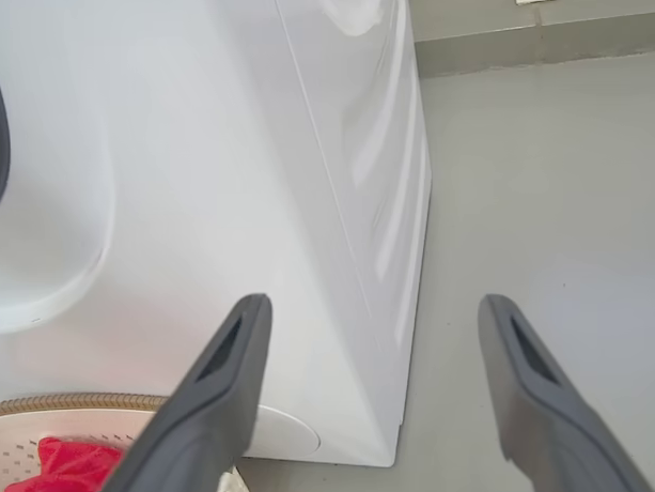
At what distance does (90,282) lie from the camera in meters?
0.34

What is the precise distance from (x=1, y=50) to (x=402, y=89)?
0.38 meters

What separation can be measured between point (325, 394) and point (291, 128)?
209mm

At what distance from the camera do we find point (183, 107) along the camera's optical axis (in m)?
0.24

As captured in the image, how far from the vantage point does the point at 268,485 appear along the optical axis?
499 millimetres

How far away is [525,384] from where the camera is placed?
3.24 inches

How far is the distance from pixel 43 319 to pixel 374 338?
242mm

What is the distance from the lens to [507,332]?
9.4 cm

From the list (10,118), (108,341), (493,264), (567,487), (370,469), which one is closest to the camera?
(567,487)

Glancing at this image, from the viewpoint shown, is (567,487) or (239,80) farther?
(239,80)

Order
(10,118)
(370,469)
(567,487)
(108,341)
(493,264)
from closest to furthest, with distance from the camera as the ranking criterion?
(567,487) < (10,118) < (108,341) < (370,469) < (493,264)

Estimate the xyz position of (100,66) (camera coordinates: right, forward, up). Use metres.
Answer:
(-0.097, 0.232, 0.077)

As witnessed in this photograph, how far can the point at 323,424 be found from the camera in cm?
41.7

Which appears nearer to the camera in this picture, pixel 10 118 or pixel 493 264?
pixel 10 118

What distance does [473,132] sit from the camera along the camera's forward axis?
0.87 m

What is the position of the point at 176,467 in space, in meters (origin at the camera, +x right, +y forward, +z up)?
(-0.020, 0.069, -0.029)

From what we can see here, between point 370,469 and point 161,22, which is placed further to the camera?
point 370,469

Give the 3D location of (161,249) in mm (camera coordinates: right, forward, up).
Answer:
(-95, 305, -2)

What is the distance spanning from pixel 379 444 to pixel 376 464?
39mm

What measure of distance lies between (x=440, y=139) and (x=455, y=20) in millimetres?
307

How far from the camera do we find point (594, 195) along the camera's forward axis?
693 millimetres

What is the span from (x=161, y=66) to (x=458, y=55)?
0.89m

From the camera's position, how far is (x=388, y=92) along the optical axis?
48.4cm
